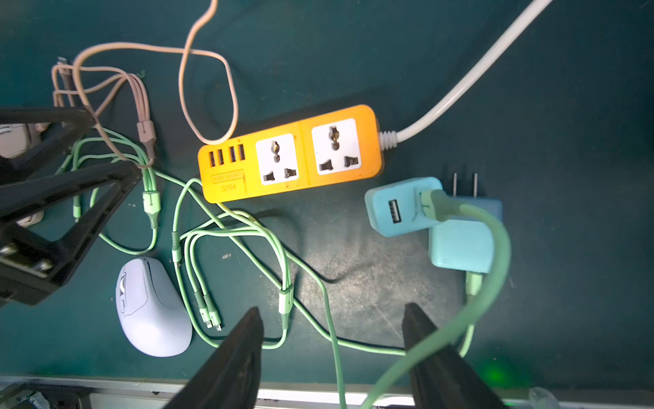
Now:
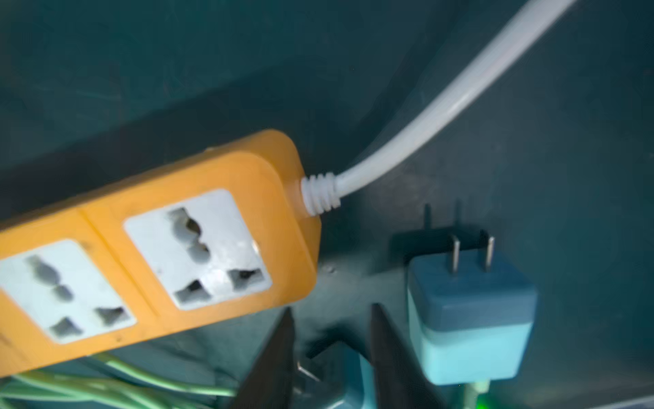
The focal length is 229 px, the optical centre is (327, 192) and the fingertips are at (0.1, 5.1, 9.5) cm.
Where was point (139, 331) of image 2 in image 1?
[297, 183]
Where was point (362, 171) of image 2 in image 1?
[409, 130]
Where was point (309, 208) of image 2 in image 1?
[382, 145]
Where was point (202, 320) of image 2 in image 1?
[325, 181]
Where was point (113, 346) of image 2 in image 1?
[283, 190]
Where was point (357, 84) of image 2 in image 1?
[411, 97]
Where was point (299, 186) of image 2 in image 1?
[378, 133]
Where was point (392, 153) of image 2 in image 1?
[425, 119]
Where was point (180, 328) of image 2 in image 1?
[315, 184]
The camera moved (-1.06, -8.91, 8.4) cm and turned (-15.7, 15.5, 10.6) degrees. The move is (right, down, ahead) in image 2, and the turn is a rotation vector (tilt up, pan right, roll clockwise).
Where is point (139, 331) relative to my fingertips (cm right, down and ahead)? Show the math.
In image 1: (297, 183)
Lens distortion: small
Corrected for the turn = (297, 183) rotated by (15.7, -15.5, -10.6) degrees = (219, 127)
Parallax in y = 127 - 331 = -204 px
Pixels from centre = 127 - 192 = -65 px
Depth = (focal length * move down - pixels from centre * move ahead) / parallax = (229 * (-8.91) - (-65) * 8.4) / (-204) = (-2040.39 - (-546)) / (-204) = -1494.39 / (-204) = 7.3 cm
Right of the camera: about -6.0 cm
Down from the camera: about 4.2 cm
Offset = (right, down, depth) - fingertips = (-6.0, 4.2, 7.3) - (0.1, 5.1, 9.5) = (-6.1, -0.9, -2.2) cm
Would closing now pinch that exact spot? no
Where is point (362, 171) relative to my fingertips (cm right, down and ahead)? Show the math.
In image 1: (409, 130)
Lens distortion: small, but non-square pixels can throw off triangulation
Depth: about 7.9 cm
Right of the camera = (x - centre x) * depth / focal length = (362 - 327) * 7.9 / 229 = 1.2 cm
Down from the camera = (y - centre y) * depth / focal length = (171 - 192) * 7.9 / 229 = -0.7 cm
Offset = (right, down, depth) - fingertips = (1.2, -0.7, 7.9) - (0.1, 5.1, 9.5) = (1.1, -5.8, -1.6) cm
Would closing now pinch that exact spot? no
